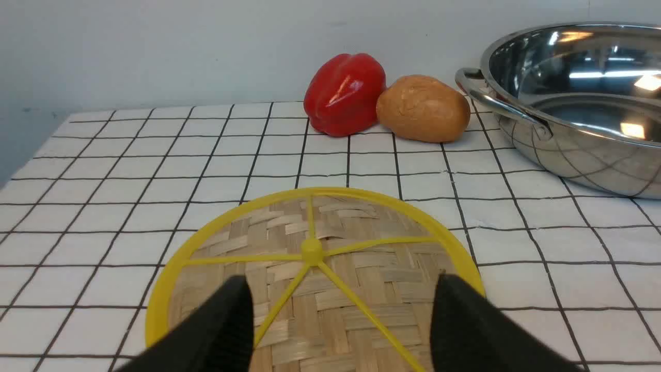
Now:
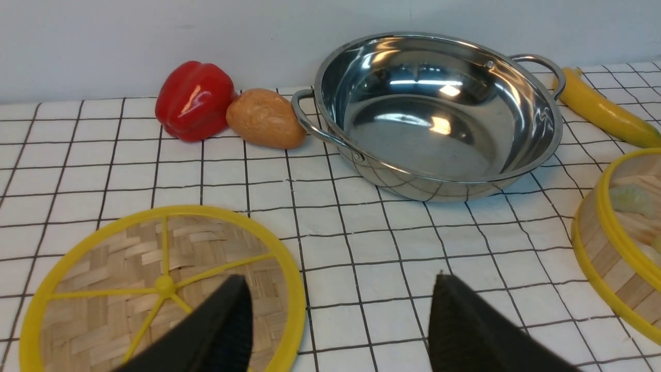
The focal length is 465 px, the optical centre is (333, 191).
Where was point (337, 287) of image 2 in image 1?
[525, 287]
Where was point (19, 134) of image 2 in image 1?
[173, 129]
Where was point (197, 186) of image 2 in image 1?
[343, 175]
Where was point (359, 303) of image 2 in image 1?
[559, 308]
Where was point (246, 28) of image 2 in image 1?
[399, 24]
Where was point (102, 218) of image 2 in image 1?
[244, 199]
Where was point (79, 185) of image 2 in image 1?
[224, 171]
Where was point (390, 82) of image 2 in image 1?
[570, 76]
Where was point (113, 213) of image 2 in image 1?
[254, 196]
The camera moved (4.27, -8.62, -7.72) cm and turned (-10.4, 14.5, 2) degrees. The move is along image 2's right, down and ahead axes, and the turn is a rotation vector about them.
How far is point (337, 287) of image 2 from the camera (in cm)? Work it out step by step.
Same point in image 1: (525, 287)
Lens distortion: small
With the camera's turn undone = (525, 287) rotated by (10.4, -14.5, -2) degrees = (397, 193)
Parallax in y = 193 - 287 = -94 px
Pixels from centre = 193 - 191 = 2 px
Depth = (focal length × move down - pixels from centre × move ahead) / parallax = (465 × (-8.62) - 2 × (-7.72)) / (-94) = (-4008.3 - (-15.44)) / (-94) = -3992.86 / (-94) = 42.5 cm
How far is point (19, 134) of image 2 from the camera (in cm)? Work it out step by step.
Same point in image 1: (173, 129)
Lens distortion: small
With the camera's turn undone = (173, 129) rotated by (10.4, -14.5, -2) degrees = (9, 33)
Parallax in y = 33 - 134 = -101 px
Pixels from centre = 33 - 191 = -158 px
Depth = (focal length × move down - pixels from centre × move ahead) / parallax = (465 × (-8.62) - (-158) × (-7.72)) / (-101) = (-4008.3 - 1219.76) / (-101) = -5228.06 / (-101) = 51.8 cm
